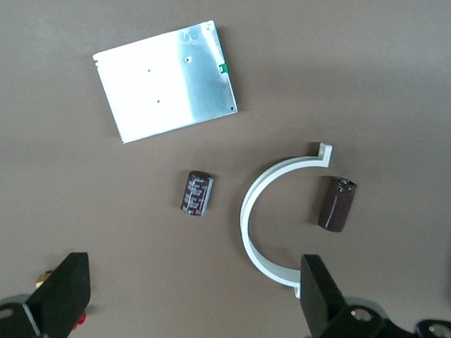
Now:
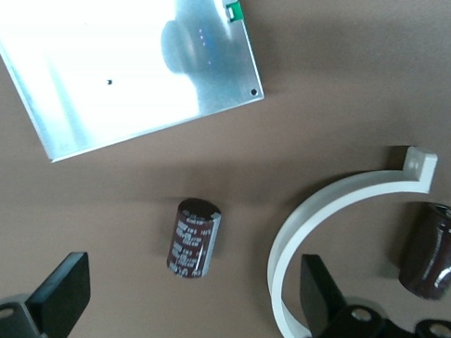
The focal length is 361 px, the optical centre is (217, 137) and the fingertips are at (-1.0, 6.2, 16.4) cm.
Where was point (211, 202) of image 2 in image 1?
[207, 172]
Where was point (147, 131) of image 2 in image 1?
[173, 128]
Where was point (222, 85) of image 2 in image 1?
[216, 105]
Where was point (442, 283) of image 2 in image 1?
[340, 221]
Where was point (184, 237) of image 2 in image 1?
[192, 190]
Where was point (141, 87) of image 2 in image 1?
[173, 105]
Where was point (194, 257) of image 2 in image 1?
[197, 202]
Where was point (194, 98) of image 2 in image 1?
[200, 111]
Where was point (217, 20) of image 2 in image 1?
[214, 72]
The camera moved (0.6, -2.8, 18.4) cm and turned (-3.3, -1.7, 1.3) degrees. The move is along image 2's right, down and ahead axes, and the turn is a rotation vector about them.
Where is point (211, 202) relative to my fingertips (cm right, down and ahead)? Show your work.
Same point in image 1: (207, 172)
Lens distortion: small
Corrected for the turn = (207, 172) rotated by (3.3, 1.7, -1.3) degrees = (218, 151)
Disparity in y = 151 - 202 = -51 px
Pixels from centre = 151 - 137 = 14 px
Depth = (focal length * move down - pixels from centre * move ahead) / disparity = (361 * (-2.8) - 14 * 18.4) / (-51) = (-1010.8 - 257.6) / (-51) = -1268.4 / (-51) = 24.9 cm
Right of the camera = (x - centre x) * depth / focal length = (211 - 217) * 24.9 / 361 = -0.4 cm
Down from the camera = (y - centre y) * depth / focal length = (202 - 137) * 24.9 / 361 = 4.5 cm
Offset = (right, down, depth) - fingertips = (-0.4, 4.5, 24.9) - (-1.0, 6.2, 16.4) = (0.6, -1.7, 8.5) cm
Between the fingers? no
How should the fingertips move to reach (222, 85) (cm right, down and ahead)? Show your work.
Same point in image 1: (216, 105)
Lens distortion: small
Corrected for the turn = (216, 105) rotated by (3.3, 1.7, -1.3) degrees = (226, 84)
Disparity in x = 226 - 222 = 4 px, too small to triangulate
Depth ≈ 19.7 cm
Right of the camera = (x - centre x) * depth / focal length = (222 - 217) * 19.7 / 361 = 0.3 cm
Down from the camera = (y - centre y) * depth / focal length = (85 - 137) * 19.7 / 361 = -2.8 cm
Offset = (right, down, depth) - fingertips = (0.3, -2.8, 19.7) - (-1.0, 6.2, 16.4) = (1.3, -9.0, 3.3) cm
Between the fingers? no
